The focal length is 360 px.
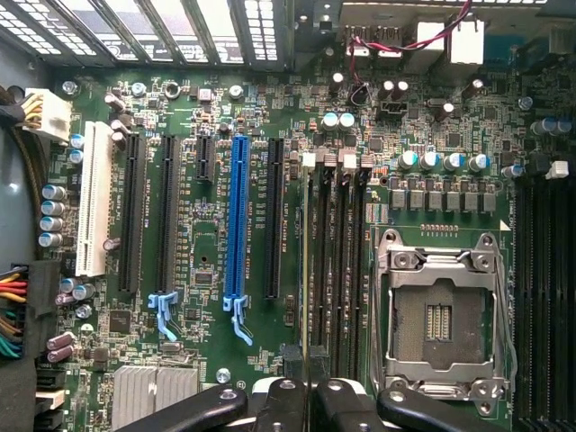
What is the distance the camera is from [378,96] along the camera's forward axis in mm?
208

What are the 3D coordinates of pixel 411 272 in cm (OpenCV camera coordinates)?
(6.9, 2.9, 19.6)

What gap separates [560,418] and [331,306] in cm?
14.1

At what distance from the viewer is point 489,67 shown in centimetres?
20.9

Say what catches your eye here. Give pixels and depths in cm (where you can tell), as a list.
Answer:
- ram (306, 270)
- empty processor socket (441, 316): 20.1 cm

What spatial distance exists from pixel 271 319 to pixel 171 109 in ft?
0.449

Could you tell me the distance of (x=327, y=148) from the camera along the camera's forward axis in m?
0.208

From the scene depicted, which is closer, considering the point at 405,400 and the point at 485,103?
the point at 405,400

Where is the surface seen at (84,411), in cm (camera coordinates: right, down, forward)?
(-11.7, 11.0, 20.2)

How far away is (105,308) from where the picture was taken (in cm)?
20.5

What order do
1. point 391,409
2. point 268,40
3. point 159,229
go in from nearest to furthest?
point 391,409 < point 268,40 < point 159,229

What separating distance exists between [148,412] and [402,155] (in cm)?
20.0

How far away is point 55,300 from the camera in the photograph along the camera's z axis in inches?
7.66

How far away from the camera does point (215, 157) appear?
0.684 feet

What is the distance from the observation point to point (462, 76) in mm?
197

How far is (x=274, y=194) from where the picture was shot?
20.0cm

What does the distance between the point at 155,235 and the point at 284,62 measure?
0.125 metres

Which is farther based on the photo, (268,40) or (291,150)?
(291,150)
